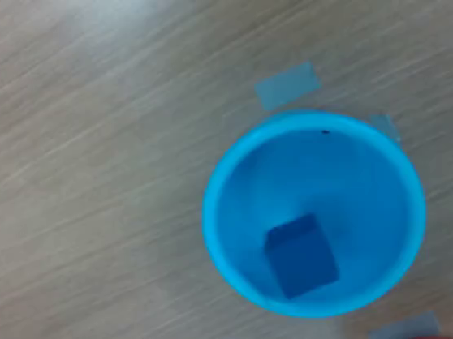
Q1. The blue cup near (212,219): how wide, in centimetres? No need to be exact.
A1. 10 cm

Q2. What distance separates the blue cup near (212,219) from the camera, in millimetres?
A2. 233 mm

